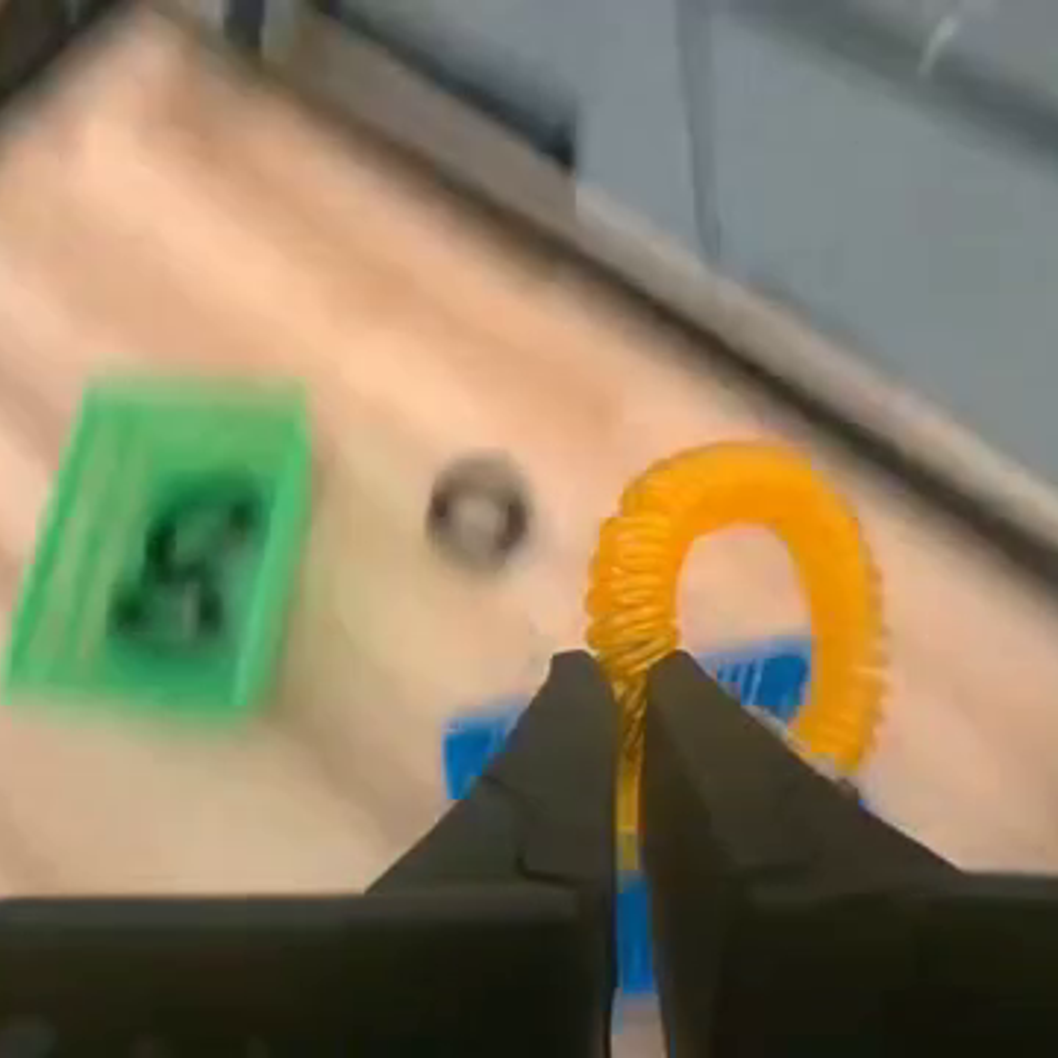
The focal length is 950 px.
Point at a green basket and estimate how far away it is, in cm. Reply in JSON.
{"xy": [171, 436], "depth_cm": 48.2}
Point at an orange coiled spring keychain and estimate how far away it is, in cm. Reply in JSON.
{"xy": [721, 486], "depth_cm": 12.2}
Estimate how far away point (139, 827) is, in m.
0.442
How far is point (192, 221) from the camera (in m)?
0.556
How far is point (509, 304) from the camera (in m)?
0.513
